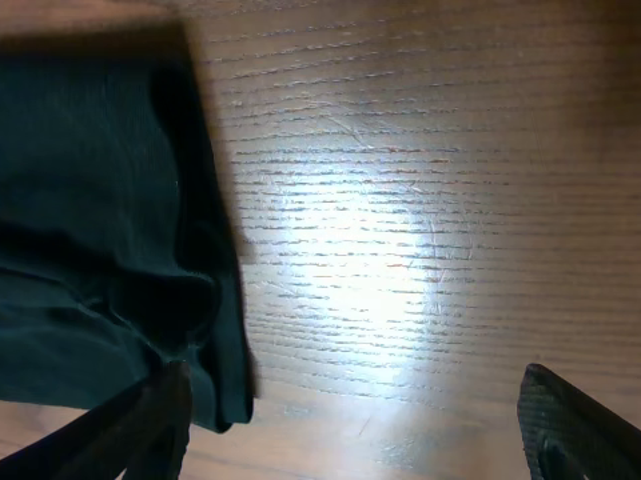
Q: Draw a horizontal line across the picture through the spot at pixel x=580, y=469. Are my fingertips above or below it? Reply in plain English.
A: The fingertips appear above the spot at pixel x=580, y=469 in the picture.
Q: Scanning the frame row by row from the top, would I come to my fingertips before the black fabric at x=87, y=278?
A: No.
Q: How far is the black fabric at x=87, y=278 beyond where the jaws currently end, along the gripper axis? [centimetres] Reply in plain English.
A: About 7.1 cm along the axis.
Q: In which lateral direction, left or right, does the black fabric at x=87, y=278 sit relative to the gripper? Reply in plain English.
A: Left, judging by the image.
